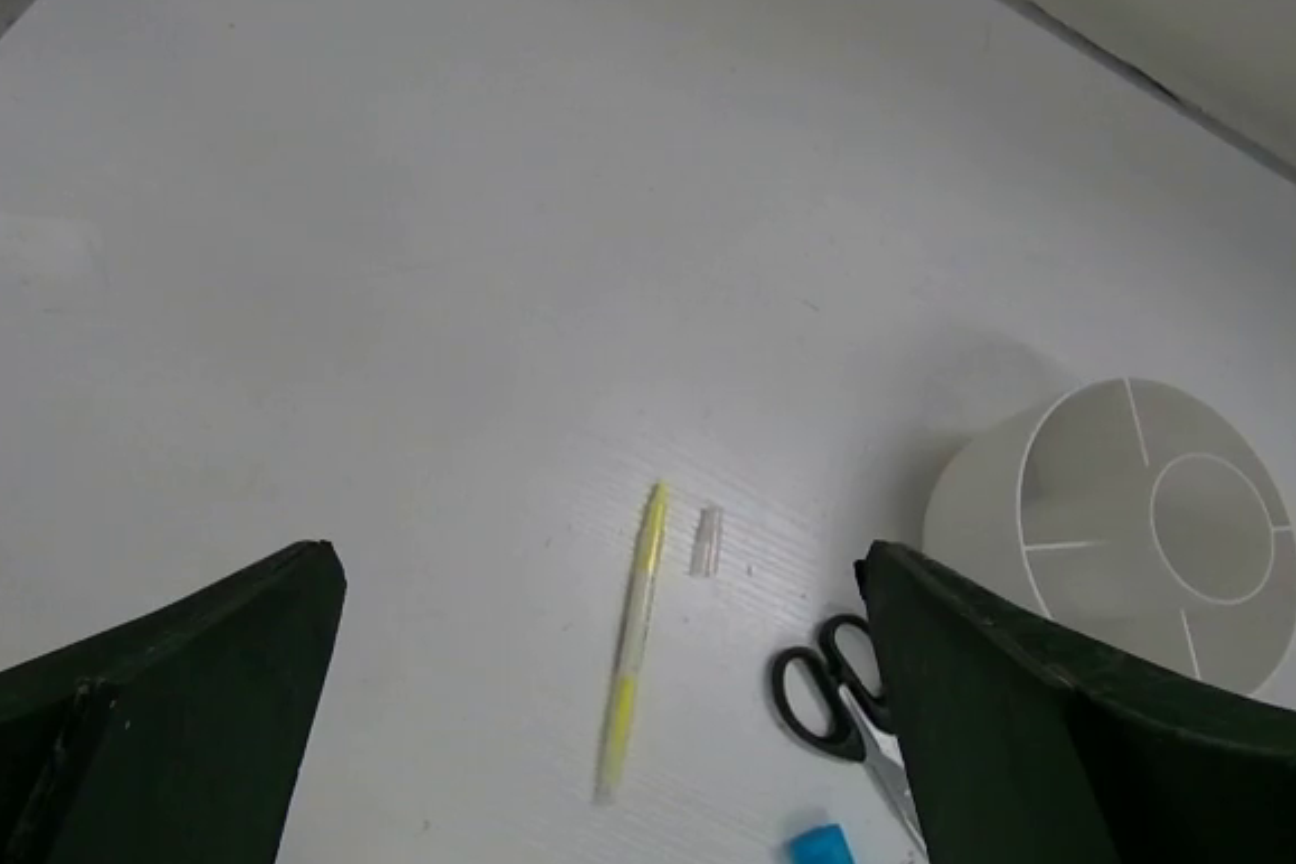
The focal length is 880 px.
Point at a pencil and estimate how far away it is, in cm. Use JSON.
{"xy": [652, 536], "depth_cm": 41.0}
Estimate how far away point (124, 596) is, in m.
0.351
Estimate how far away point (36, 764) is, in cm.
7.5
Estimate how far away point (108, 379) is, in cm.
37.0
